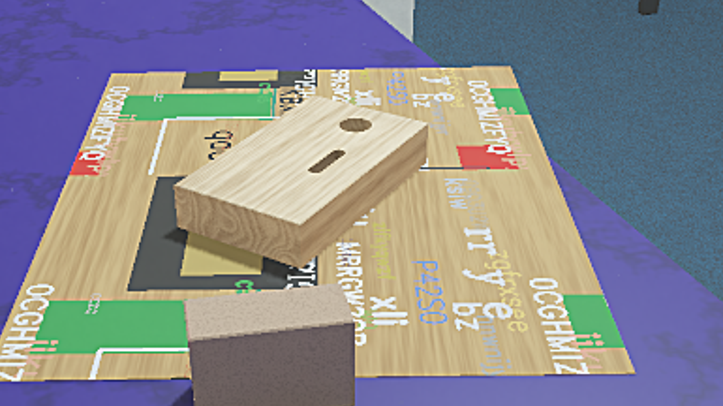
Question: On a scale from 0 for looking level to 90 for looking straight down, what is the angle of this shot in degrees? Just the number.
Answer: 29

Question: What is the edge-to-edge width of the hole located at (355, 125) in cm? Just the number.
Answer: 2.0

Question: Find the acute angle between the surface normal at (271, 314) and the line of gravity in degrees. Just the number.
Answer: 0

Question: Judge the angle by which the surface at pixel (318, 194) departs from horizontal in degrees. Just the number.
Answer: 1

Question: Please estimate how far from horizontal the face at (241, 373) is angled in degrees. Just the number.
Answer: 90

